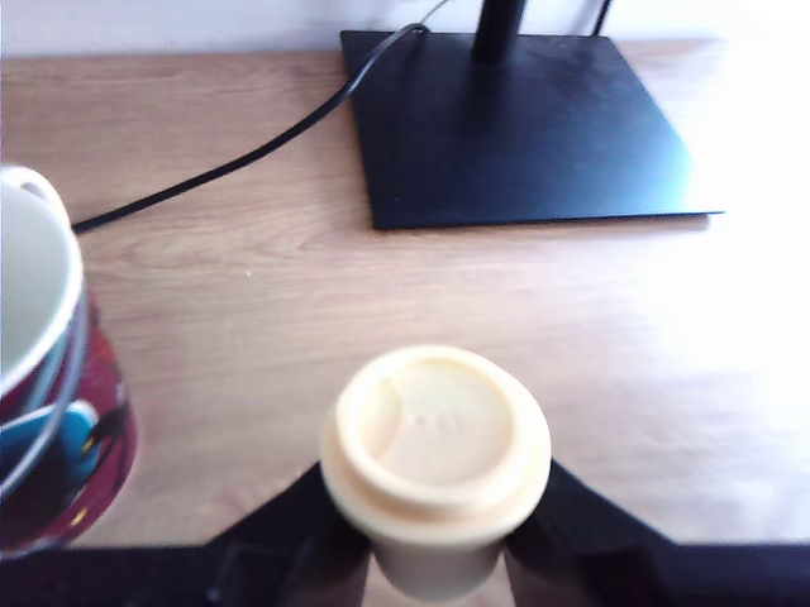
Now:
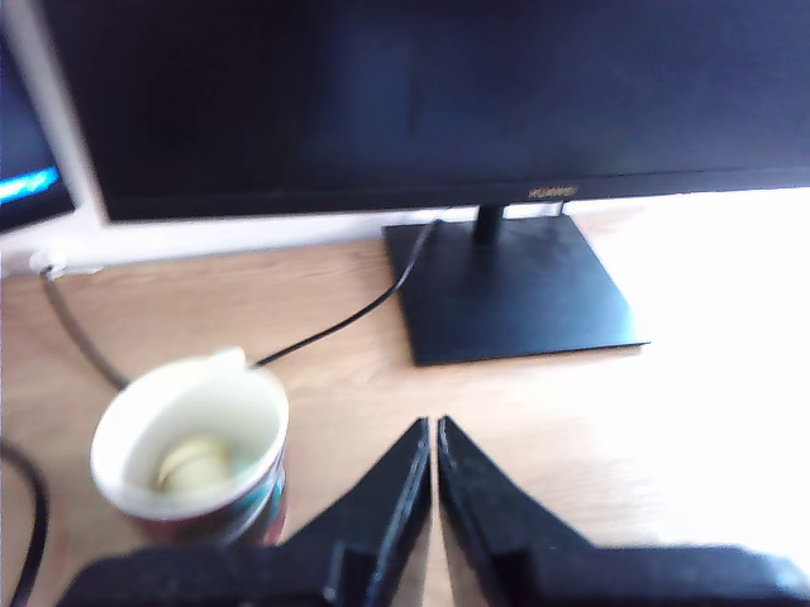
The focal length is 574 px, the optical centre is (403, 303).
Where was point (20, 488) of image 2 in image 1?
out of view
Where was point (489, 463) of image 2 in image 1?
on the gripper
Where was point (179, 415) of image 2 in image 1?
out of view
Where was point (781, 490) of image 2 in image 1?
out of view
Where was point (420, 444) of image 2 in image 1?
on the gripper
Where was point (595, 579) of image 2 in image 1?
on the gripper
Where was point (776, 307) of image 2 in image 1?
out of view
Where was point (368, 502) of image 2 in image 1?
on the gripper
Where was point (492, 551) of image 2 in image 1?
on the gripper
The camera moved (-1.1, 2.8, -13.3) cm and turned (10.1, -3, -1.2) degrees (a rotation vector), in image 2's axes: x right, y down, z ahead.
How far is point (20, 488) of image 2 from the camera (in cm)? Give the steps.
Same point in image 1: out of view, so can't triangulate
Estimated depth ~ 29.3 cm
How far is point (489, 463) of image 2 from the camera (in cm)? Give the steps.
Same point in image 1: it moves with the camera, so can't triangulate
Estimated depth ~ 10.5 cm
